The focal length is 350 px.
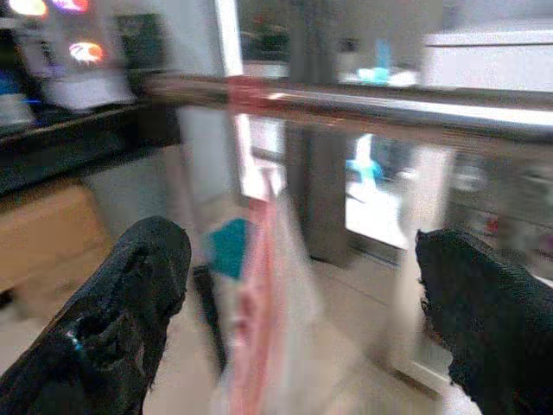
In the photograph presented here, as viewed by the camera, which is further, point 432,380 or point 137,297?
point 432,380

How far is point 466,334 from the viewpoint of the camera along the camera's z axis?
0.264 feet

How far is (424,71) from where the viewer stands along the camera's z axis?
583mm

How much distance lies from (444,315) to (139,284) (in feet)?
0.246

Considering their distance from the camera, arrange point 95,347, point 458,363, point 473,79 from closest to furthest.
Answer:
point 95,347, point 458,363, point 473,79

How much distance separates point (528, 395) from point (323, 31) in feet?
3.425

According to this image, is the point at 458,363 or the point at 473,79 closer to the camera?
the point at 458,363

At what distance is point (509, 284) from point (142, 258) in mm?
77

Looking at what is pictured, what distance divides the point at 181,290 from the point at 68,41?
1.242m

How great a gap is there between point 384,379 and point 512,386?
3.366ft

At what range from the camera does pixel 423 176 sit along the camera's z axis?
664 mm

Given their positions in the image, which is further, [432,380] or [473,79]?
[432,380]

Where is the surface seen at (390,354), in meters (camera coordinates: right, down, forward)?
(0.304, 0.393, 0.894)

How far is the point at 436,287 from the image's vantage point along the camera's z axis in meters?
0.093

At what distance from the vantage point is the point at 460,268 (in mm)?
83

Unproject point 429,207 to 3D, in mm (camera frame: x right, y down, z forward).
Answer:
(307, 9, 680)

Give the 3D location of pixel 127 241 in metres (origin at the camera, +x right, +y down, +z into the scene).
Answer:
(-0.033, 0.009, 0.079)

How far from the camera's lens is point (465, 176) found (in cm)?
68.7

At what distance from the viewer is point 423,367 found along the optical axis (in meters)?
0.867

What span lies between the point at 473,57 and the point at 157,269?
1.986 feet

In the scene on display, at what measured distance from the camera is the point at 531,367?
0.205 ft

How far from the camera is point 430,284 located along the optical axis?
97mm

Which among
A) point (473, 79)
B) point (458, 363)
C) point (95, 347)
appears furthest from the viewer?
point (473, 79)
